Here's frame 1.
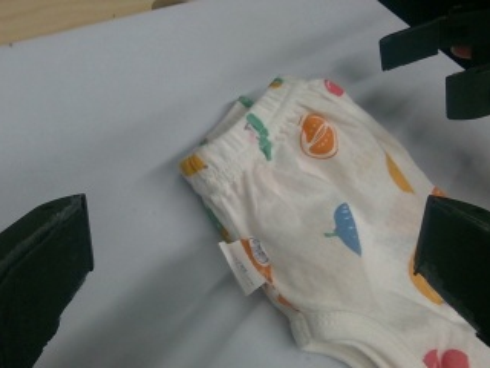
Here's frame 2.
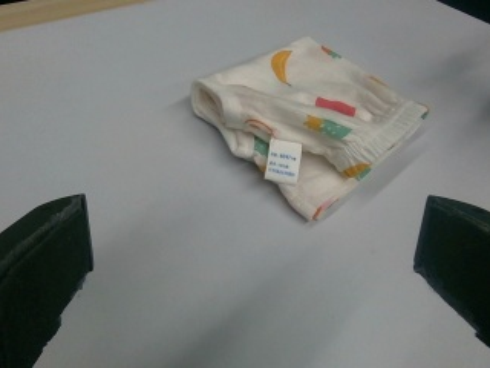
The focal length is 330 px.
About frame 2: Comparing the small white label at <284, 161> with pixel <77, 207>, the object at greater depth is the small white label at <284, 161>.
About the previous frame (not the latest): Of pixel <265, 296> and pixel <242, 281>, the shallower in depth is pixel <242, 281>.
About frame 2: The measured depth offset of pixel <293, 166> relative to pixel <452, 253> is 13 centimetres.
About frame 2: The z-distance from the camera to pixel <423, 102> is 32 centimetres.
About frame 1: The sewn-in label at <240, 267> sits 14 centimetres from the camera.
